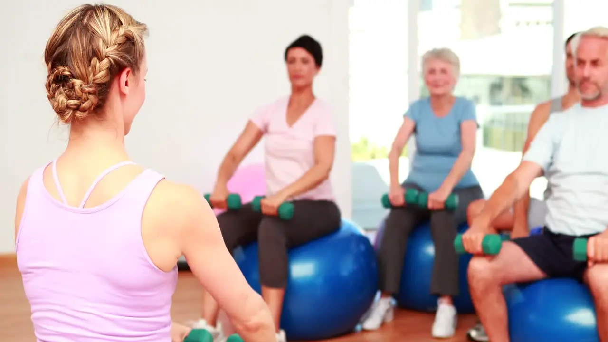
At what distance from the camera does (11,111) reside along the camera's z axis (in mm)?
3852

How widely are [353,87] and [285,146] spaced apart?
193cm

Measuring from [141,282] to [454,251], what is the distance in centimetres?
208

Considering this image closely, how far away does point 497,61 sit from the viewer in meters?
5.11

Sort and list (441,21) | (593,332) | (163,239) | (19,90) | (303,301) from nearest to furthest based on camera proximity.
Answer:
(163,239) < (593,332) < (303,301) < (19,90) < (441,21)

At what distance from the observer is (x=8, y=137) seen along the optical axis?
3.87 m

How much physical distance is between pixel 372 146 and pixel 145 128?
1.56m

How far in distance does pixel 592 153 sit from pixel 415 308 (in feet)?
3.72

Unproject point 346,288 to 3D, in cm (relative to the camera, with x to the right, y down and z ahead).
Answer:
(16, 43, 272)

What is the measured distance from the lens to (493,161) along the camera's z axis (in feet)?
17.3

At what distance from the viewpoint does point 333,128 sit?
2887mm

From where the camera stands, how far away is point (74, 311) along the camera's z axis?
39.5 inches

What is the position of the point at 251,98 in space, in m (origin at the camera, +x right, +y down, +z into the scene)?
(-0.29, -0.41, 4.20)

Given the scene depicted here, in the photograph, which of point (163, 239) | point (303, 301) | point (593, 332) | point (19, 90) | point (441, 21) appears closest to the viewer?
point (163, 239)

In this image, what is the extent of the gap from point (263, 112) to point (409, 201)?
699 millimetres

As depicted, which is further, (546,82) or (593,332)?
(546,82)

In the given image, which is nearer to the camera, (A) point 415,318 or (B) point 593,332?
(B) point 593,332

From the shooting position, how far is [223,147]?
4.14 metres

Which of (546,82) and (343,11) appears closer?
(343,11)

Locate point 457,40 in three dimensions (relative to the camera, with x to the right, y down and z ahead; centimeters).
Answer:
(103, -87, 496)

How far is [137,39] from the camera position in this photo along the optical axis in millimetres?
1015

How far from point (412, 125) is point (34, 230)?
2.46 meters

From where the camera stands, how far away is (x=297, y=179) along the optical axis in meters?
2.87
